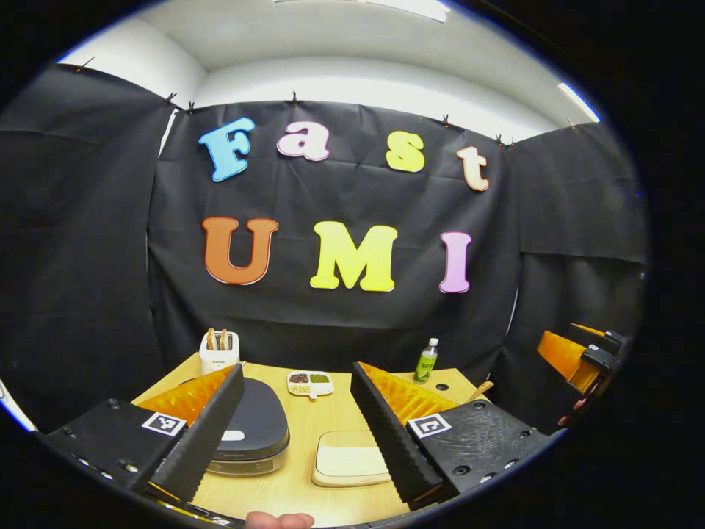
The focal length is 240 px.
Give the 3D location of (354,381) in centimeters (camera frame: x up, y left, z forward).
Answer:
(-8.5, -0.5, 13.4)

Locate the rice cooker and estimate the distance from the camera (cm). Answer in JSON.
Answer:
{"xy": [252, 430], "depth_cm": 24.5}

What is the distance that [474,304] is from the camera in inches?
37.49

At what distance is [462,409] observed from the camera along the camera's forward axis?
0.07 meters

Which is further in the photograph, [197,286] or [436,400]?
[197,286]

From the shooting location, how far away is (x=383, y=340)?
0.91m

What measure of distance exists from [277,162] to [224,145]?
0.885ft

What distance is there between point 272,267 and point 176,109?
42.96 inches

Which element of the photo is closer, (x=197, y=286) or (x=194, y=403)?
(x=194, y=403)

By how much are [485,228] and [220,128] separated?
1.30 meters

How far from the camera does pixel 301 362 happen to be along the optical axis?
0.84 metres

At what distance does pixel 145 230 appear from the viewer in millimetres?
669

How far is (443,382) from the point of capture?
70.3 centimetres

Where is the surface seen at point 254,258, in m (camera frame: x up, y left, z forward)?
(0.024, 0.366, 0.824)

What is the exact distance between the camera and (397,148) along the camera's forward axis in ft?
2.91

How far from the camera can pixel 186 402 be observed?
7.0cm

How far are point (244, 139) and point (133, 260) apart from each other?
745 millimetres

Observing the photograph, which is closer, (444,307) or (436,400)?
(436,400)
